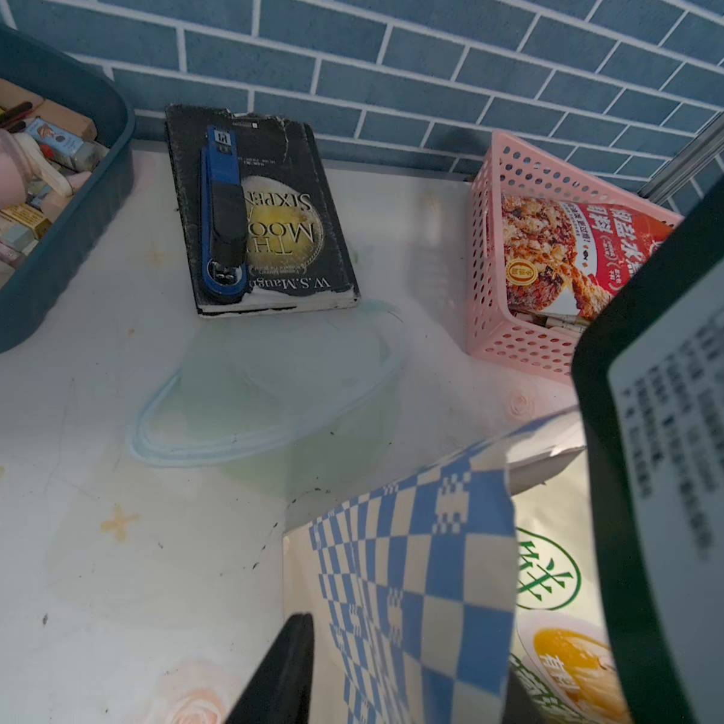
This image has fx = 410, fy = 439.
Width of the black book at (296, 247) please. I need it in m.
I'd estimate 0.147 m.

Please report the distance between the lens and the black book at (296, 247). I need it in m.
0.389 m, roughly.

